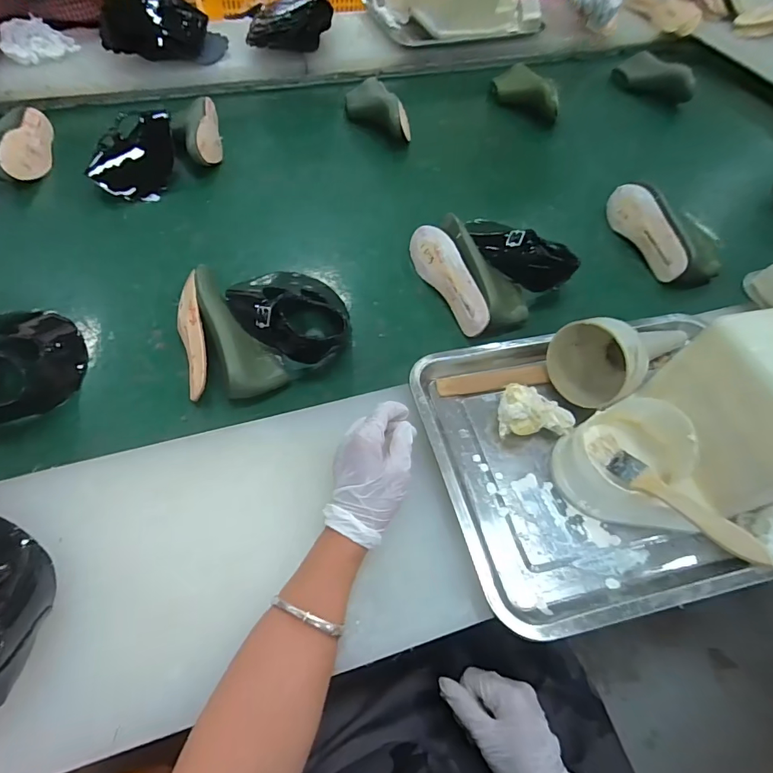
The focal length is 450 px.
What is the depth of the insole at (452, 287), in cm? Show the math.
Endpoints: (419, 226), (478, 336)
Real size ≈ 17.9 cm
Apparent size = sqrt((478 - 419)^2 + (336 - 226)^2) = 125 px
Depth = focal length * real size / apparent size = 450 * 17.9 / 125 = 64.4 cm
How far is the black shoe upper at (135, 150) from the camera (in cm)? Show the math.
Endpoints: (142, 112), (142, 201)
Real size ≈ 15.2 cm
Apparent size = 201 - 112 = 89 px
Depth = focal length * real size / apparent size = 450 * 15.2 / 89 = 76.9 cm
